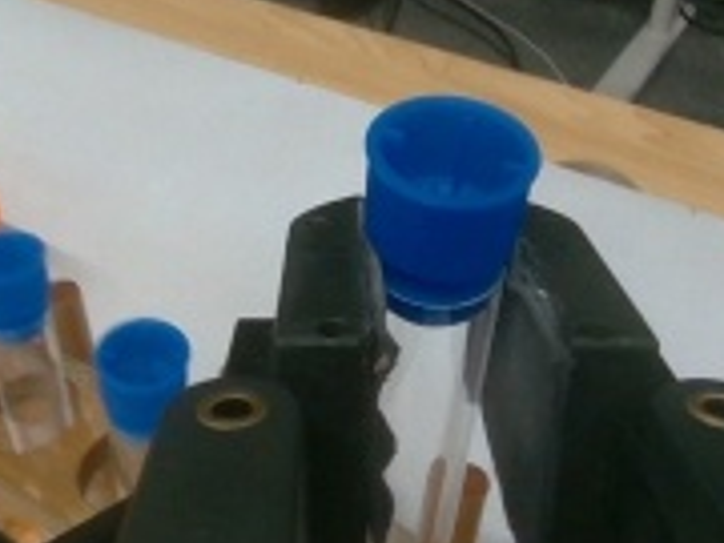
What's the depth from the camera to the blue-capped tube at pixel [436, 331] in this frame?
8.6 centimetres
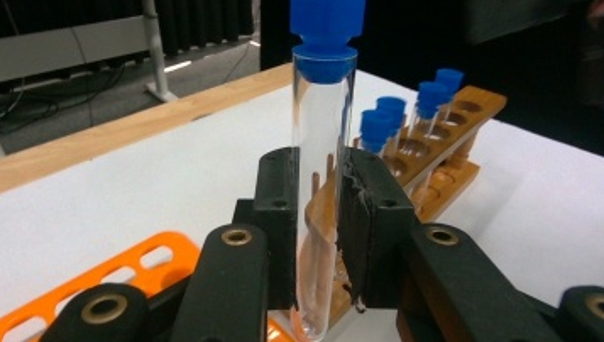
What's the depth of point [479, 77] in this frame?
94.8 centimetres
